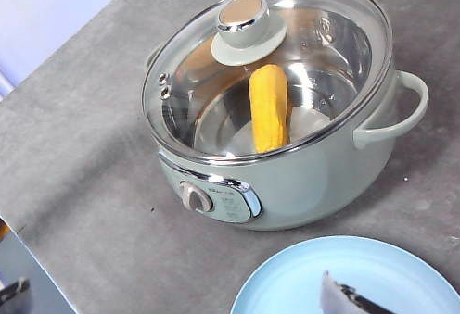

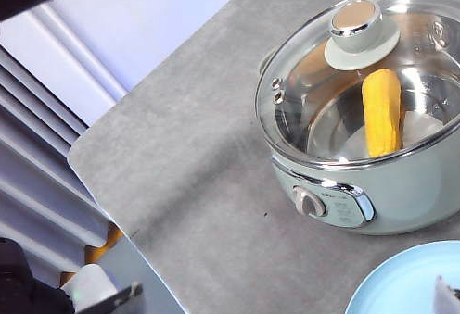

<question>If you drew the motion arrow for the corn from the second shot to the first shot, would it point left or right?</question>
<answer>Left</answer>
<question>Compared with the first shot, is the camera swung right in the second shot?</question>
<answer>No</answer>
